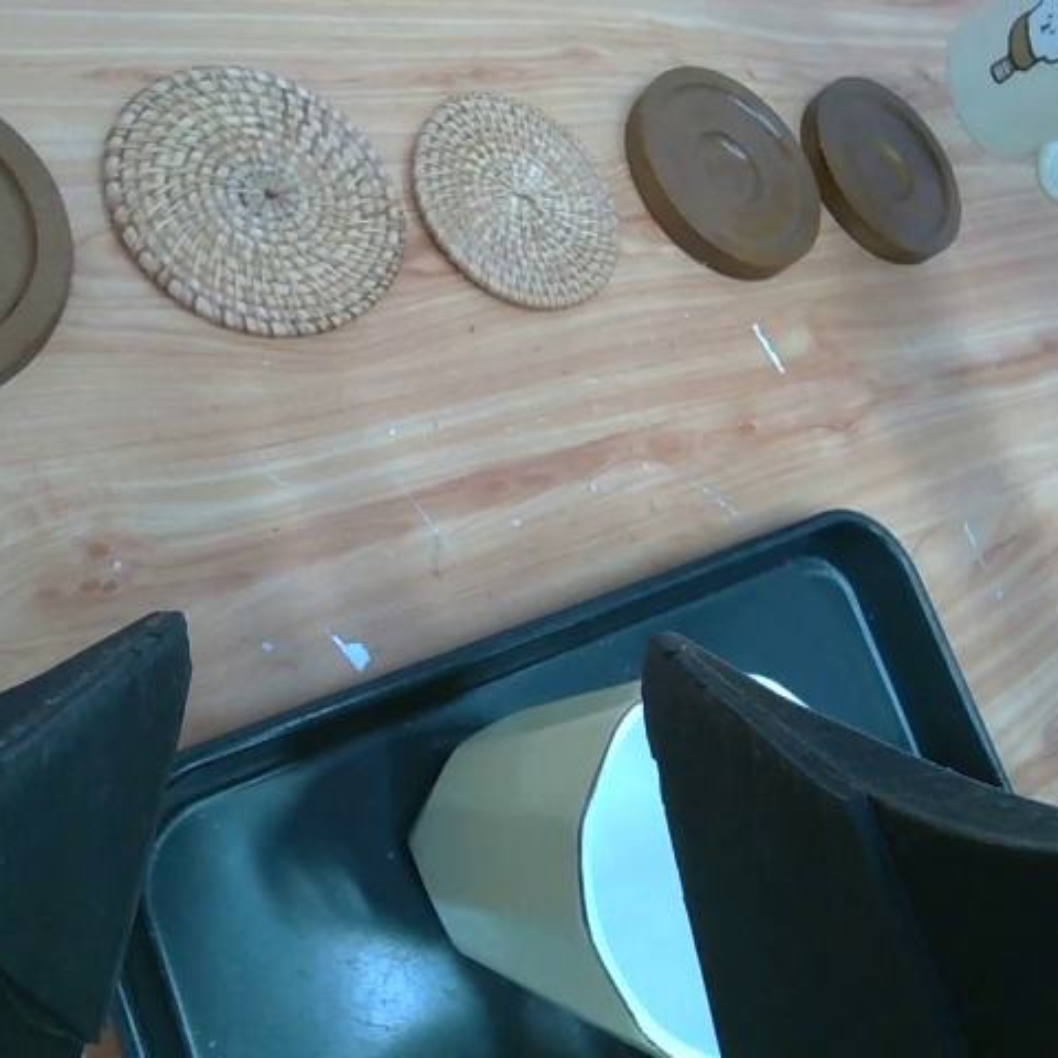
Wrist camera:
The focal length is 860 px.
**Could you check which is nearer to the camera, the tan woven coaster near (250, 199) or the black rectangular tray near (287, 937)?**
The black rectangular tray

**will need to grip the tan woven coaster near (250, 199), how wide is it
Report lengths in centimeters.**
10.6 cm

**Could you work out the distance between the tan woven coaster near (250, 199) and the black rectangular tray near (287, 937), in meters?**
0.240 m

